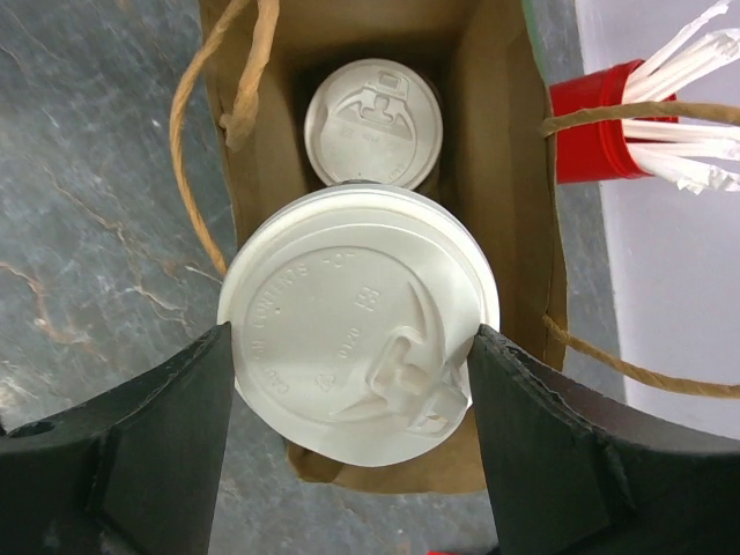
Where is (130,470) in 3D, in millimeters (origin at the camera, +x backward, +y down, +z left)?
(-76, 30, 37)

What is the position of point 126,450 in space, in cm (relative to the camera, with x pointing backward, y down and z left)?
(-7.5, 2.6, 3.7)

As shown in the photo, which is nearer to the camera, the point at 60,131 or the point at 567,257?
the point at 60,131

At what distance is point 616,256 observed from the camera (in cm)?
71.9

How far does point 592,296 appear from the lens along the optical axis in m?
0.70

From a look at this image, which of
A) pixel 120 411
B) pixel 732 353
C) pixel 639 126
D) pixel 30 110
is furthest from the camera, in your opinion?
pixel 732 353

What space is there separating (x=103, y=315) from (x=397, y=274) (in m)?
0.29

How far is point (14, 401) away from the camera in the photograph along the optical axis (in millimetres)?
327

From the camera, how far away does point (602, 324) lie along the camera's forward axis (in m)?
0.72

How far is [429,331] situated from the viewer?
0.14 m

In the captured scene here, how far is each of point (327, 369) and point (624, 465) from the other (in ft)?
0.32

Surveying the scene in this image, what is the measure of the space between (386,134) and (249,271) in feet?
0.60

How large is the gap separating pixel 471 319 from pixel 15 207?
1.052ft

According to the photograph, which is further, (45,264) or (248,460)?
(248,460)

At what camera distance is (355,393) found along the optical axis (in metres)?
0.15

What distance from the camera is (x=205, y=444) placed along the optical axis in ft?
0.37

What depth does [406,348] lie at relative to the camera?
14.7cm

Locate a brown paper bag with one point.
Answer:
(501, 174)
